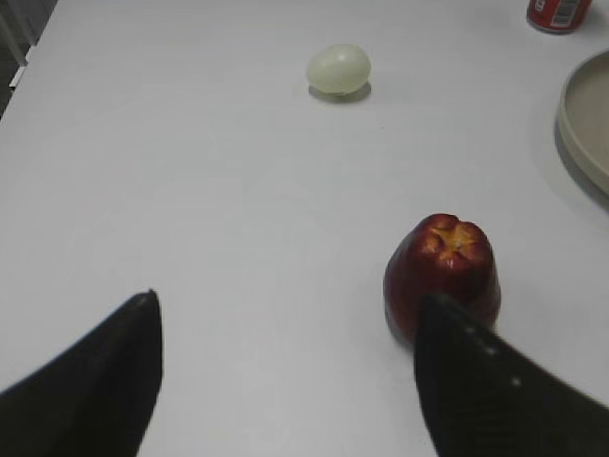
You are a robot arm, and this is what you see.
Does the apple seen at (x=442, y=274) lie on the left-hand or right-hand side of the gripper?
Right
What is the remaining forward travel for the fingers to reach the apple seen at (x=442, y=274)?
0.147 meters
